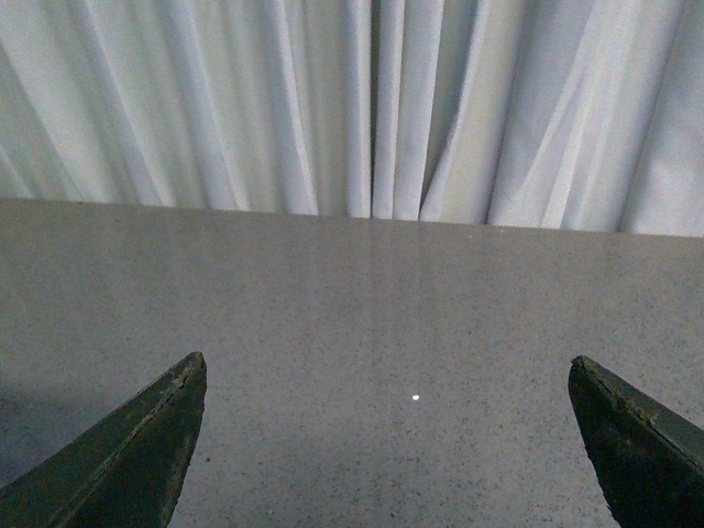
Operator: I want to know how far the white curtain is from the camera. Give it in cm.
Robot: The distance from the camera to the white curtain is 52.4 centimeters.
